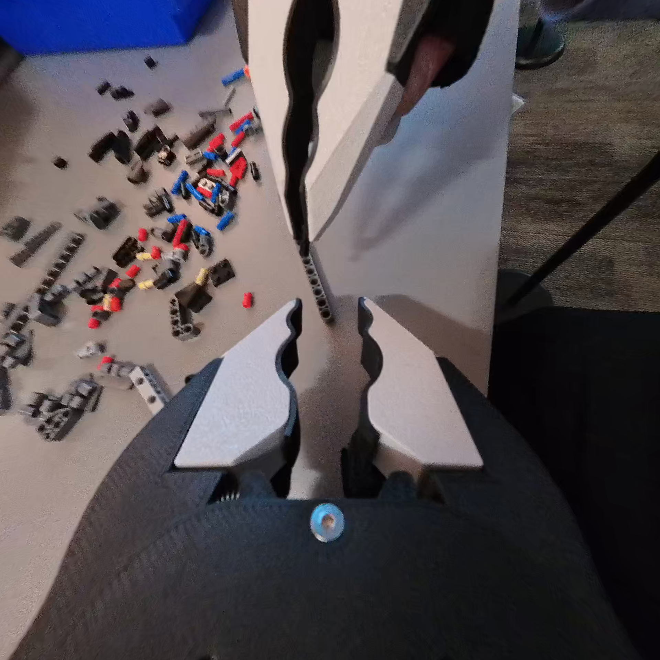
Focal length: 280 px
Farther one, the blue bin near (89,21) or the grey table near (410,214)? the blue bin
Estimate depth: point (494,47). ~8.6 inches
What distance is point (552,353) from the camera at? ~10.2 inches
